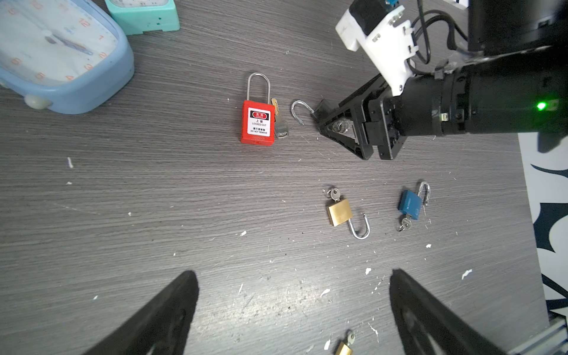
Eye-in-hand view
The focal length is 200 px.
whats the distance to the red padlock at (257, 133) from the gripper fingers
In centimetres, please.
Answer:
17.3 cm
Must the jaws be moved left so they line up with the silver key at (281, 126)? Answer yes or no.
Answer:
yes
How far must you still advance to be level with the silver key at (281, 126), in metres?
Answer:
0.204 m
